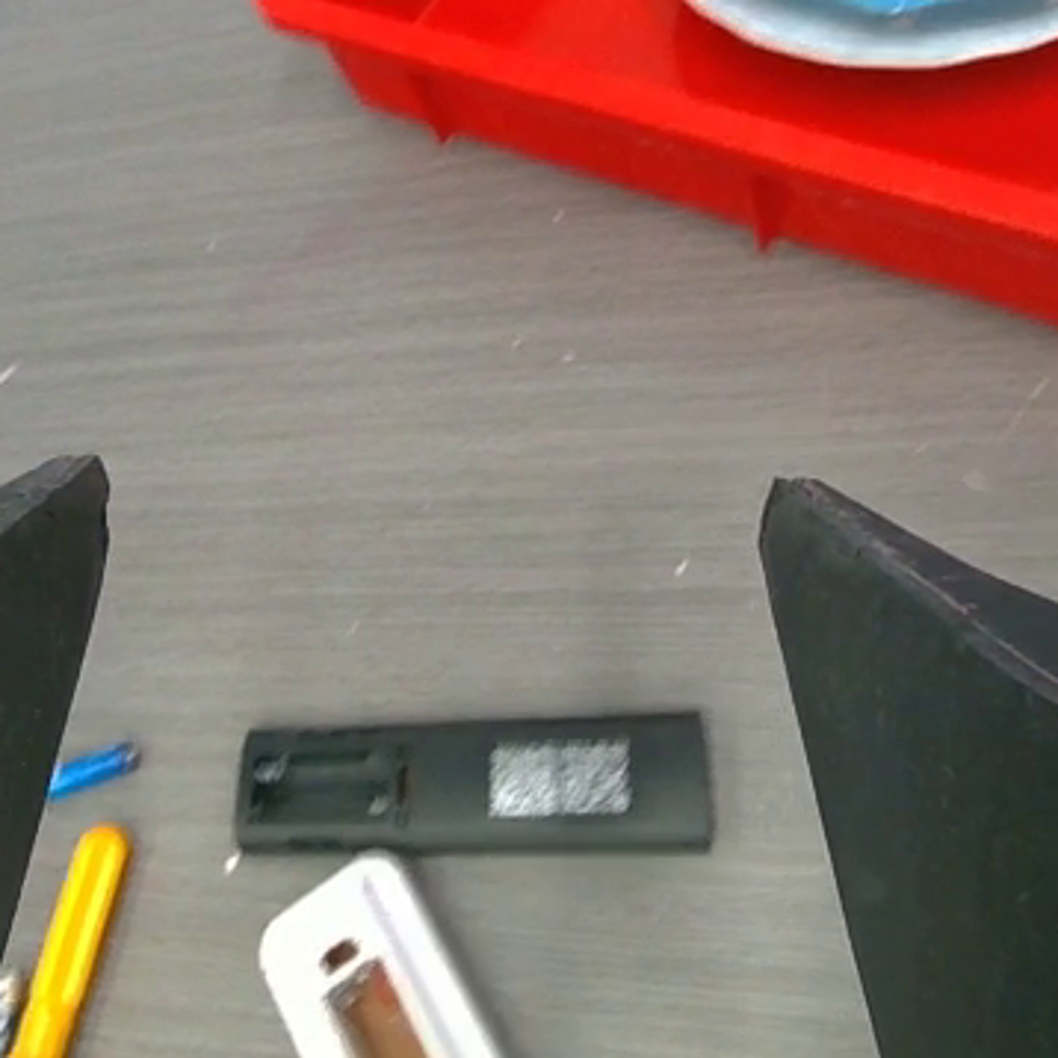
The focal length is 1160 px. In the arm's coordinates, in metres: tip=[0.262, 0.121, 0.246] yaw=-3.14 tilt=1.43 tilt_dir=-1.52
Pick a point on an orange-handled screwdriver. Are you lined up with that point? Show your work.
Orange-handled screwdriver: at (63, 979)
Going straight down, the gripper lands at: (692, 806)
Offset right in the image ≈ -0.196 m
Offset up in the image ≈ -0.042 m
Image right, in the arm's axes = (cos(yaw), sin(yaw)) = (cos(-3.14), sin(-3.14)) = (-1.000, -0.002)
Image up, in the arm's axes = (-sin(yaw), cos(yaw)) = (0.002, -1.000)
Move = offset right · image right + offset up · image up = -0.196 · (-1.000, -0.002) + (-0.042) · (0.002, -1.000) = (0.196, 0.042) m
Target = tip + move = (0.262, 0.121) + (0.196, 0.042) = (0.458, 0.163) m
Distance to move = √(0.196² + 0.042²) = 0.200 m
Lined up (within 0.02 m)? 0.200 ≥ 0.02, so no
